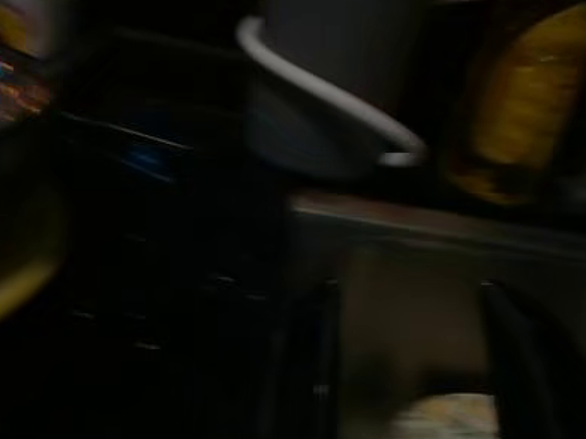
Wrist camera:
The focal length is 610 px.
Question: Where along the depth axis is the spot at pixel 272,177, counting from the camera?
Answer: roughly 0.407 m

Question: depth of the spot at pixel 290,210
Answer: roughly 0.383 m

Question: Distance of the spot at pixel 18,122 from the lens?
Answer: roughly 0.220 m

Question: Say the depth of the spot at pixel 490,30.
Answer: roughly 0.429 m

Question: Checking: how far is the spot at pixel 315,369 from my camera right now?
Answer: roughly 0.081 m

